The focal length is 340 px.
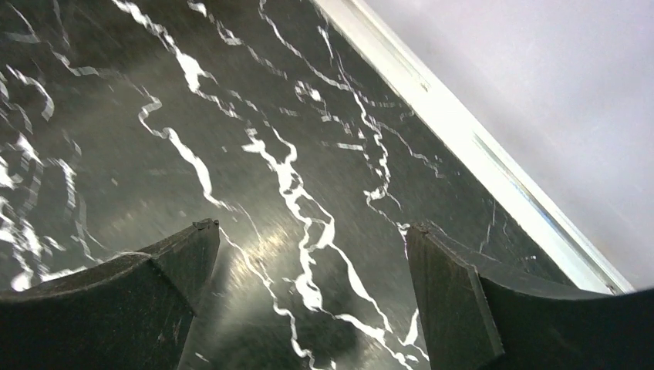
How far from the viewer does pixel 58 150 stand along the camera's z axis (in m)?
0.188

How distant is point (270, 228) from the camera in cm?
19.8

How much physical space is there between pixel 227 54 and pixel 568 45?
22.1 cm

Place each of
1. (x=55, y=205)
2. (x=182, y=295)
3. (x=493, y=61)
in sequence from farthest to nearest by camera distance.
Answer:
(x=493, y=61) > (x=55, y=205) > (x=182, y=295)

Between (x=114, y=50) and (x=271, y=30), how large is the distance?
0.106 metres

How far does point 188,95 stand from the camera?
0.215 metres

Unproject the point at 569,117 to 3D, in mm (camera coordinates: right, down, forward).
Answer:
(168, -49, 229)

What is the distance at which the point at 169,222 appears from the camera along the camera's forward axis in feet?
0.616

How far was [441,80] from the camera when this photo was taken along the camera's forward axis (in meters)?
0.272

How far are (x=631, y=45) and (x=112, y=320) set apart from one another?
0.268 m

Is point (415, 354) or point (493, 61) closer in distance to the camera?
point (415, 354)

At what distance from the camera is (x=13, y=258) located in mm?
167

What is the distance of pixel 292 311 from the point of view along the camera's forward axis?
0.608 ft

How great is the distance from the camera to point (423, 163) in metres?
0.235

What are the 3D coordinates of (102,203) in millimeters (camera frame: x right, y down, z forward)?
(-124, 9, 183)

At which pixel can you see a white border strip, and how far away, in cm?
(463, 139), 25.1 cm

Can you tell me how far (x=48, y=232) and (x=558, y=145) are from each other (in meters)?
0.331

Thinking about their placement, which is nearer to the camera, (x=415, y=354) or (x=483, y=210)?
(x=415, y=354)
